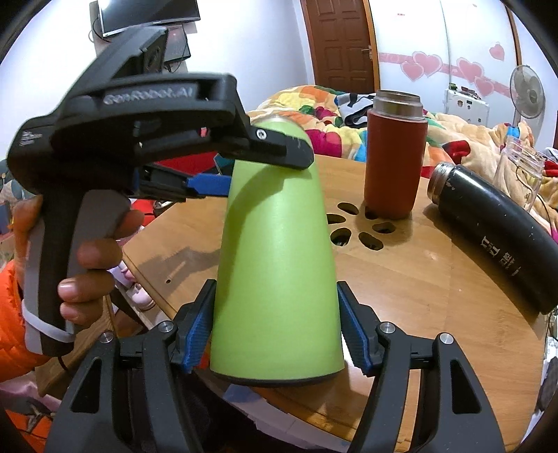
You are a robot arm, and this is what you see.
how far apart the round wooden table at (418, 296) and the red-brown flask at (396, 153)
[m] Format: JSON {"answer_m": 0.122}
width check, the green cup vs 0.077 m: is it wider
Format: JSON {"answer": false}
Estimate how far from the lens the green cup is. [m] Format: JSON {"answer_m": 0.091}
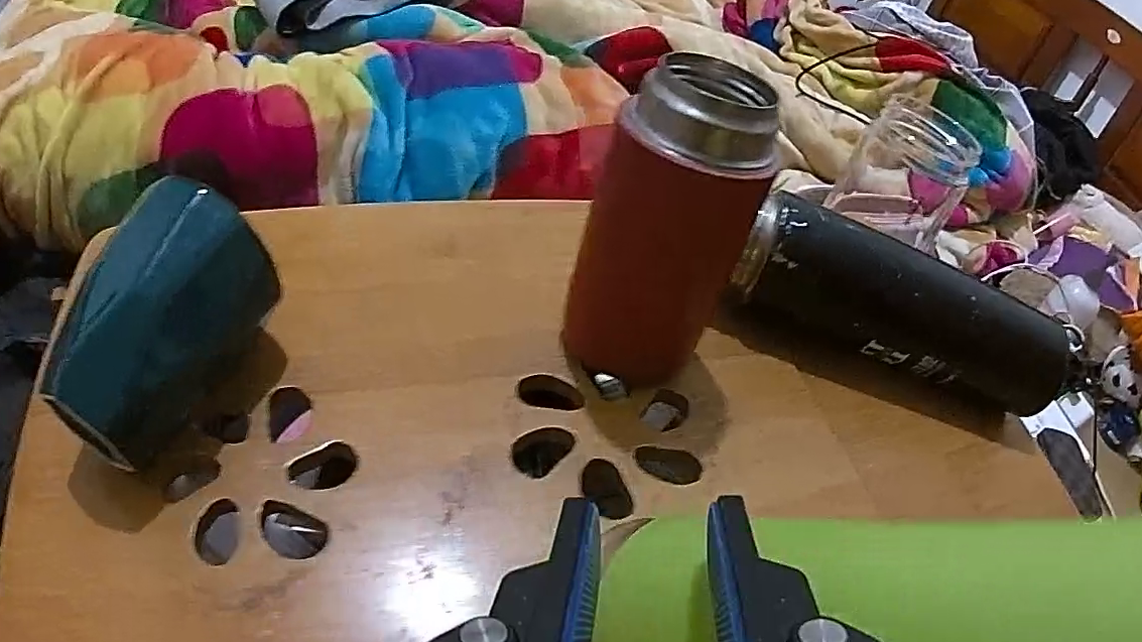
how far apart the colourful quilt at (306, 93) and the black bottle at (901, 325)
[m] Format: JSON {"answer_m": 0.451}
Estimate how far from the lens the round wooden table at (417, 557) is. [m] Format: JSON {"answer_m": 0.185}
